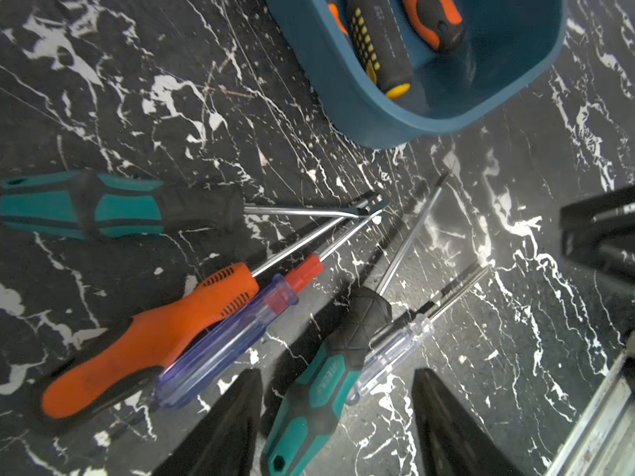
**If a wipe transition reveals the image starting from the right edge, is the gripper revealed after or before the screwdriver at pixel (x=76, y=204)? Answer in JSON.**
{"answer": "before"}

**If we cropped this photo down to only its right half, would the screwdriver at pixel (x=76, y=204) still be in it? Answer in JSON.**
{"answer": "no"}

